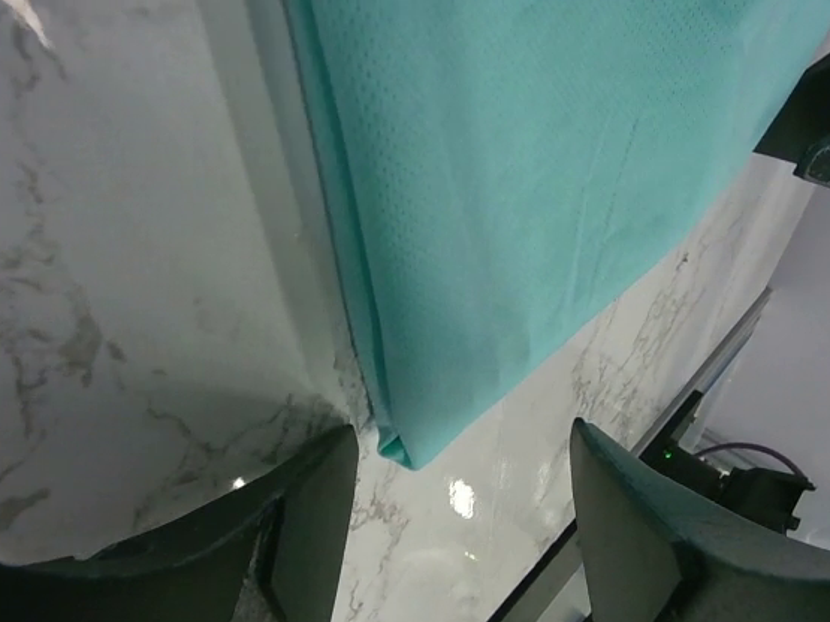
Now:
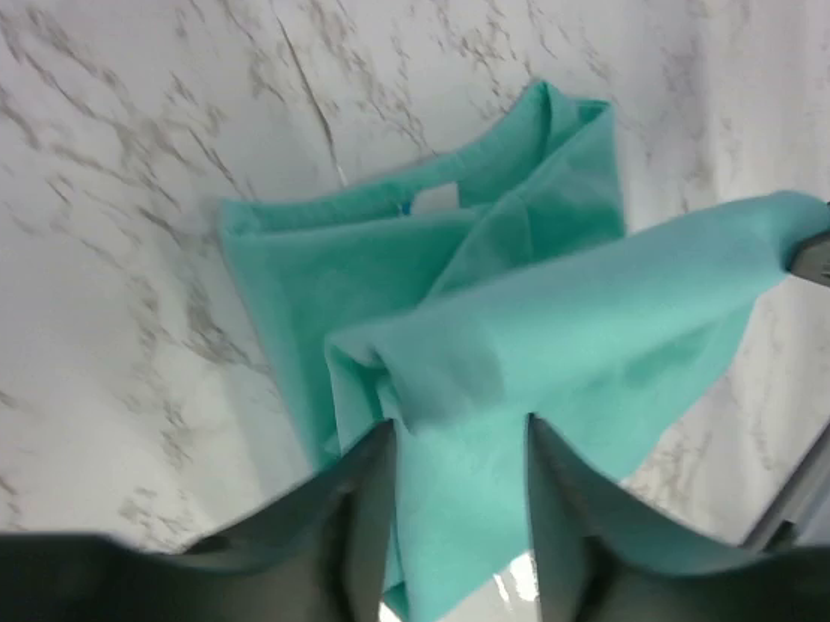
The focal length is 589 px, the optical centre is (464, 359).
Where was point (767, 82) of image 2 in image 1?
out of view
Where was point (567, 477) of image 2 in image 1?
on the gripper
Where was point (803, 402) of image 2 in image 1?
[756, 275]
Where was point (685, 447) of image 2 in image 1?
[686, 300]
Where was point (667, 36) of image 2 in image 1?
out of view
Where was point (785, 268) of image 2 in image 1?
moved
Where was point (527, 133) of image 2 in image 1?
out of view
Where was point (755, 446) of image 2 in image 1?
[717, 311]
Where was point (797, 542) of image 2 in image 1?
[694, 410]
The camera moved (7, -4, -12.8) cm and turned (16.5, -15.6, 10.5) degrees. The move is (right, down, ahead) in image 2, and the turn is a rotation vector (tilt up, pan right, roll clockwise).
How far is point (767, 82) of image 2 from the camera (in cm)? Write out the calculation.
Same point in image 1: out of view, so can't triangulate
Estimated depth ≈ 43.9 cm
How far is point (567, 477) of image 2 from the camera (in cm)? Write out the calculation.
Same point in image 1: it moves with the camera, so can't triangulate
Estimated depth ≈ 10.2 cm
